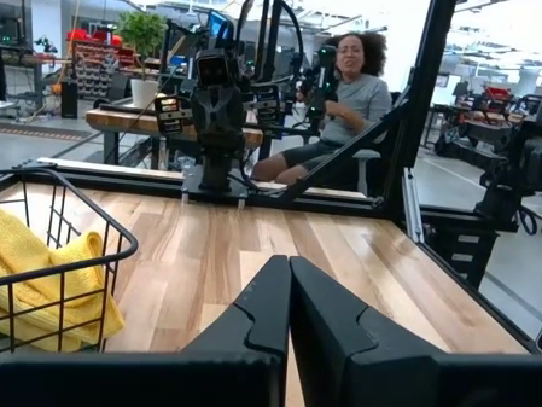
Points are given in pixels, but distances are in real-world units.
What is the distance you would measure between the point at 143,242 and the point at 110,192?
0.239 meters

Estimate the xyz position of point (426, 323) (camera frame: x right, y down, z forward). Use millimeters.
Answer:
(187, 144, 471)

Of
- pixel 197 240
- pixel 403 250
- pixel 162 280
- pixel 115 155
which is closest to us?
pixel 162 280

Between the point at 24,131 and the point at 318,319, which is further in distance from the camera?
the point at 24,131

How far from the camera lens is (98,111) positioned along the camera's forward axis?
5.863 ft

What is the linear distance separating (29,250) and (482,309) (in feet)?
1.744

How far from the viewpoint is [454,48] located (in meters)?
4.921

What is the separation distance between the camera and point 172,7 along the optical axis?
4.031m

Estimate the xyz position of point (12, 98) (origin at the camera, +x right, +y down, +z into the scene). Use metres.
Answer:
(-3.477, -1.413, 5.122)

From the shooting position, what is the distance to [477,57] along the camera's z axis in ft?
16.027

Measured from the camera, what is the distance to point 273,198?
80.6 centimetres

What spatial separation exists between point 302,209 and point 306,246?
7.27 inches

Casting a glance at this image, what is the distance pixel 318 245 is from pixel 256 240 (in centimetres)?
10.4

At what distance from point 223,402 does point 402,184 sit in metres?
0.813

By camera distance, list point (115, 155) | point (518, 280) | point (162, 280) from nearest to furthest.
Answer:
point (162, 280)
point (115, 155)
point (518, 280)

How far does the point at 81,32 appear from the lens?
4.318 m

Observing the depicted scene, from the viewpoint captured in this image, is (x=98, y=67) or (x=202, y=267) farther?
(x=98, y=67)

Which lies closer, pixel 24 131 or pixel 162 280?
pixel 162 280

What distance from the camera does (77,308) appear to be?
28.3cm

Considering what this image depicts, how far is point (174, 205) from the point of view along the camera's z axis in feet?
2.405

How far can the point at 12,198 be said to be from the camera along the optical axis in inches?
25.33

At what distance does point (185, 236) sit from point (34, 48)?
544.0cm

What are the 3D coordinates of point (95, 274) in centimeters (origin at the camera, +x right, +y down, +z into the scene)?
(-12.8, 5.2, 27.9)
